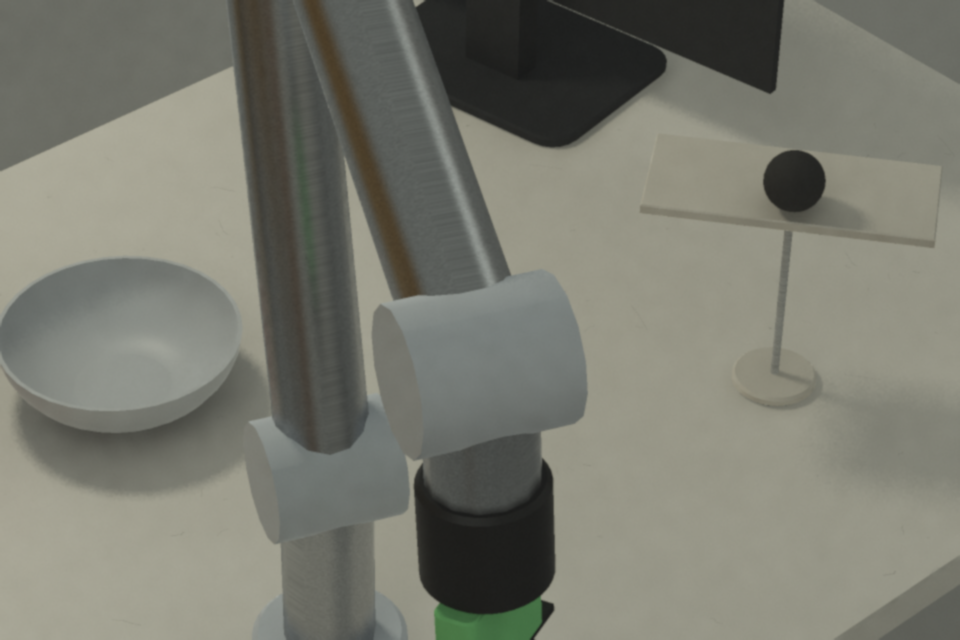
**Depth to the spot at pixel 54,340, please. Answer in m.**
2.19 m

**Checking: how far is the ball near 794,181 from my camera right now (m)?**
2.02 m

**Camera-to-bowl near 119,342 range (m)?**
2.20 m

